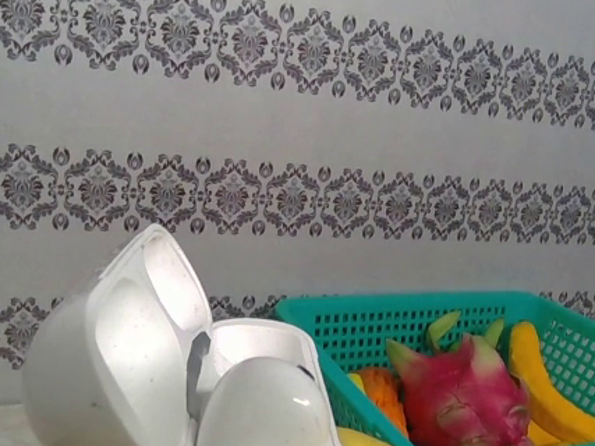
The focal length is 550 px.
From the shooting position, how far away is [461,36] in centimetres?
55.1

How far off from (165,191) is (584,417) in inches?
16.61

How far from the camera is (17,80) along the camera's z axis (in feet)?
1.347

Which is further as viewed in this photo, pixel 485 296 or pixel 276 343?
pixel 485 296

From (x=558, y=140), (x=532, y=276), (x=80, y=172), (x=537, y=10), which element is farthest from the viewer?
(x=532, y=276)

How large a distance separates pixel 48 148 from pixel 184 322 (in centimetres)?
39.7

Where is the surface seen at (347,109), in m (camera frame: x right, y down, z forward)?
(0.046, -0.105, 0.526)

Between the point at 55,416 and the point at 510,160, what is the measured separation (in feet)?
2.048

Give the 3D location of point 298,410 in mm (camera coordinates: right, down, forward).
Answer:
(0, 21, 60)

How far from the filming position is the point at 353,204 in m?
0.557

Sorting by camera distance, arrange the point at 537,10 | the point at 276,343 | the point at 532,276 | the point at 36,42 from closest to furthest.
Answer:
1. the point at 276,343
2. the point at 36,42
3. the point at 537,10
4. the point at 532,276

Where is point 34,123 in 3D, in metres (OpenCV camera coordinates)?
(-0.209, -0.079, 0.423)

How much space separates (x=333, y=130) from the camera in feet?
1.727

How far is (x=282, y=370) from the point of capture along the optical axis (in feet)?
0.206

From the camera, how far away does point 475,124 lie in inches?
23.07

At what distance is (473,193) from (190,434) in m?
0.585

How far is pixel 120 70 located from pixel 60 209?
12.5cm

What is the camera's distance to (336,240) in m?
0.561

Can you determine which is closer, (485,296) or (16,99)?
(16,99)

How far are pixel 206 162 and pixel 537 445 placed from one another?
383 millimetres

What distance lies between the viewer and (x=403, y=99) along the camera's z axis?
0.546 m

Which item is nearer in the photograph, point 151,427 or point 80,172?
point 151,427

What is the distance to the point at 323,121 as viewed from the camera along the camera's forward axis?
0.520 metres
